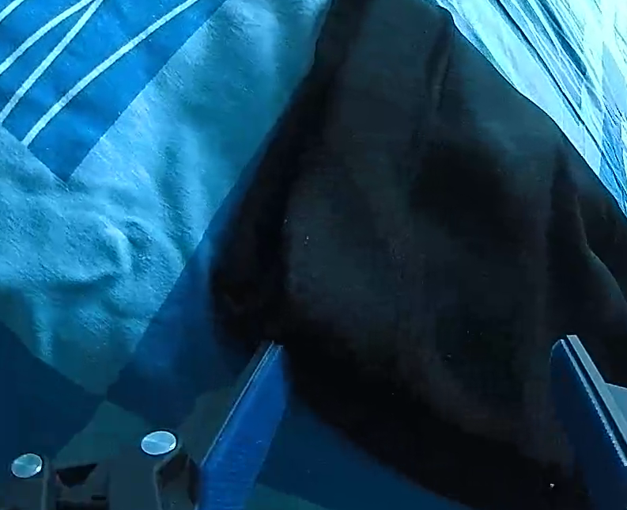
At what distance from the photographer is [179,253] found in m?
0.132

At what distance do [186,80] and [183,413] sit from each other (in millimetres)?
96

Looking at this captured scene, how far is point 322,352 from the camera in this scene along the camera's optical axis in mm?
133

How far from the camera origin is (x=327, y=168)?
0.139 metres

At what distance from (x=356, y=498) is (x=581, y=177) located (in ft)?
0.640

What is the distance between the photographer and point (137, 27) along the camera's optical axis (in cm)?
13.1

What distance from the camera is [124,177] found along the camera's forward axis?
126mm

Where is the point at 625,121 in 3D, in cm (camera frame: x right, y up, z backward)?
(30.3, 13.1, -39.6)

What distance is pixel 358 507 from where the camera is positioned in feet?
0.524

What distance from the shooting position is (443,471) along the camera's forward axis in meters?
0.163

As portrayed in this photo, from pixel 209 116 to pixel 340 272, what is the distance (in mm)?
62

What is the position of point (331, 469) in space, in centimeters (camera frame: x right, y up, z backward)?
(0.3, -7.1, -15.1)

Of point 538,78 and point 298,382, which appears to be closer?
point 298,382

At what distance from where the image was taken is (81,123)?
119mm

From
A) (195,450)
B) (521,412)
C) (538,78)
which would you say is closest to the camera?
(195,450)

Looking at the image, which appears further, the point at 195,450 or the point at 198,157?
the point at 198,157

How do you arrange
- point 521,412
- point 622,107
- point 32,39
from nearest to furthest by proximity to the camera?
point 32,39, point 521,412, point 622,107

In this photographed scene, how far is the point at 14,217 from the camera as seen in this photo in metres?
0.107

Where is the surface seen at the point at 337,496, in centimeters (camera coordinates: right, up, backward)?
(0.5, -8.4, -15.5)

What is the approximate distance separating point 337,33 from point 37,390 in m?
0.150

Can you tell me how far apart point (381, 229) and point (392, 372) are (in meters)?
0.043

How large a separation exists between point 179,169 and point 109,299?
42 millimetres

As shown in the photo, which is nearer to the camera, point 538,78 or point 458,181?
point 458,181
